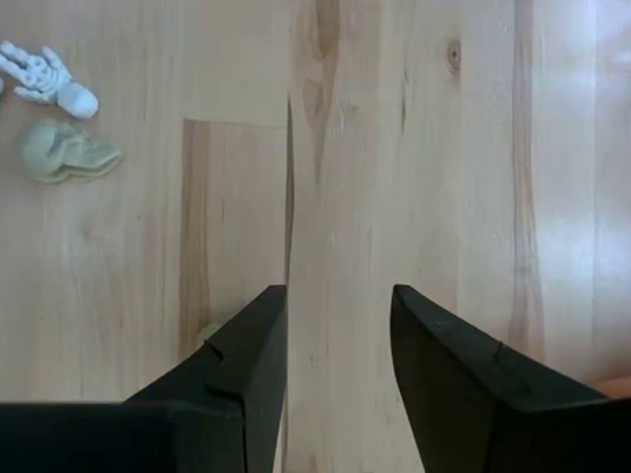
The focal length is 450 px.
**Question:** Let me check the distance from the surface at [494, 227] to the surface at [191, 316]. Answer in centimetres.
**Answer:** My estimate is 15.2 cm.

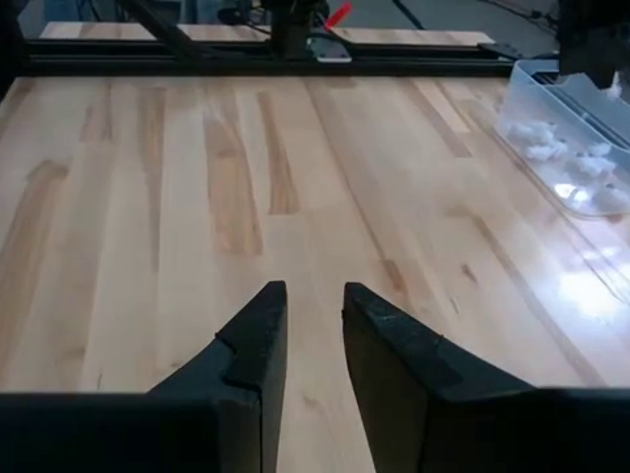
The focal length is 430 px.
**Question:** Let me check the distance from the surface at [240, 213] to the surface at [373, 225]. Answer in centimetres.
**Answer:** My estimate is 12.3 cm.

